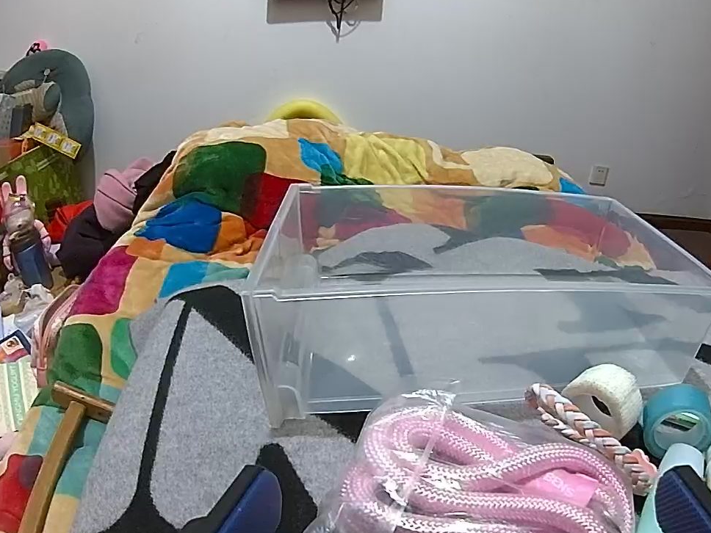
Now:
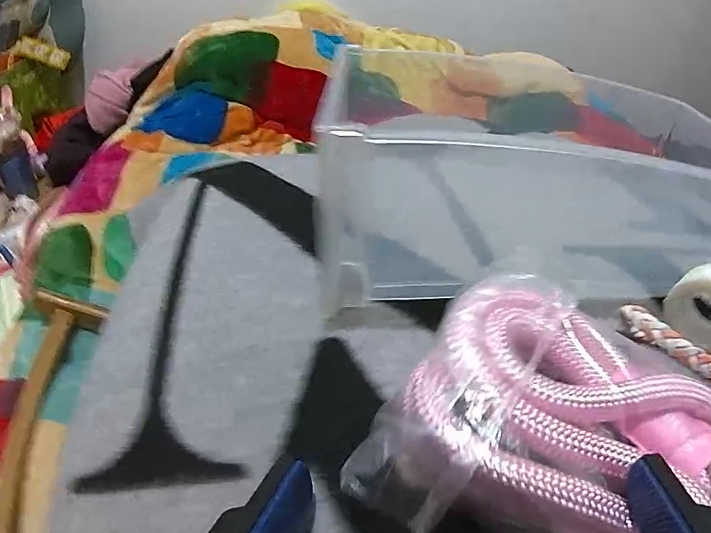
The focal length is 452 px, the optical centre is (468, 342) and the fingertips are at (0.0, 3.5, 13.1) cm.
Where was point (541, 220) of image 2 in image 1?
[460, 339]
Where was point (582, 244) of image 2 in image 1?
[496, 354]
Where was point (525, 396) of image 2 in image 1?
[425, 477]
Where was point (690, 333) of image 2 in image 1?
[588, 413]
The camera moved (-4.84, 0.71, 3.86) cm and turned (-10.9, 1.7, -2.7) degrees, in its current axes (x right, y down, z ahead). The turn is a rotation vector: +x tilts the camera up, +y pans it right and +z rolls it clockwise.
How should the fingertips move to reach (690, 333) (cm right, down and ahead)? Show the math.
Same point in image 1: (588, 413)
Lens distortion: too large to triangulate
Estimated depth ~ 18.3 cm
Right of the camera ~ 9.8 cm
Down from the camera ~ -0.4 cm
From the fingertips = (right, down, depth) - fingertips = (9.8, -0.4, 18.3) - (0.0, 3.5, 13.1) = (9.8, -3.9, 5.2) cm
Between the fingers? no
